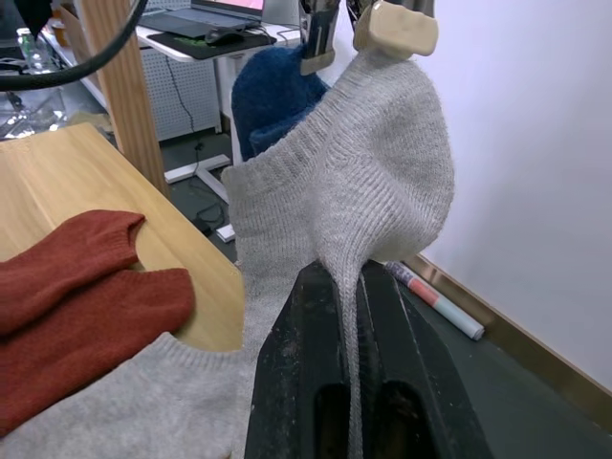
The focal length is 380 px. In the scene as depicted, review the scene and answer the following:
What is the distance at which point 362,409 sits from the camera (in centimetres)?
6.6

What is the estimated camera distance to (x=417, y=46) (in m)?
0.12

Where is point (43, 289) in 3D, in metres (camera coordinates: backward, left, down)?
(-0.261, 0.186, 0.044)

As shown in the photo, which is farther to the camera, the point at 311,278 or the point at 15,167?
the point at 15,167

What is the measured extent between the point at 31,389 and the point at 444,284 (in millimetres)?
1031

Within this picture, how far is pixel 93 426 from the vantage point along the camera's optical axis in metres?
0.20

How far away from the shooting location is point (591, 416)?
85.1 centimetres

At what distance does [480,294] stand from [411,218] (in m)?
1.02

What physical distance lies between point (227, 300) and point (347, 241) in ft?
0.70

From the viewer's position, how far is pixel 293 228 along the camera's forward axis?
0.12m

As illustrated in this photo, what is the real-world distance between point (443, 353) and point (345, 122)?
6.9cm

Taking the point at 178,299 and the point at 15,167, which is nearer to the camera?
the point at 178,299

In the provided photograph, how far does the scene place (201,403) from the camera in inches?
8.32

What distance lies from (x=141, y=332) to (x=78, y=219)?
150 millimetres

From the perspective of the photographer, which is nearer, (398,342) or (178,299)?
(398,342)

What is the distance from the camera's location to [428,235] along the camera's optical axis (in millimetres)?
104

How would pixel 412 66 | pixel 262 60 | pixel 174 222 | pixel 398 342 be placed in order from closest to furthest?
pixel 398 342 → pixel 412 66 → pixel 262 60 → pixel 174 222

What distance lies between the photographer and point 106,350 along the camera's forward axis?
0.770ft

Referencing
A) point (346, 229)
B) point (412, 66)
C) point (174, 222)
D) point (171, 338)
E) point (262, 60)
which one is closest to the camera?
point (346, 229)

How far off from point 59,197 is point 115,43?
27.8 centimetres

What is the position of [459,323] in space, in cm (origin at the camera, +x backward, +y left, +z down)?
(-101.8, -42.9, 26.5)

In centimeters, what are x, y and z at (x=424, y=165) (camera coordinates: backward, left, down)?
(-10.5, -3.4, -1.8)

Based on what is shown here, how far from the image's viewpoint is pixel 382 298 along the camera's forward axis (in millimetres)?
72
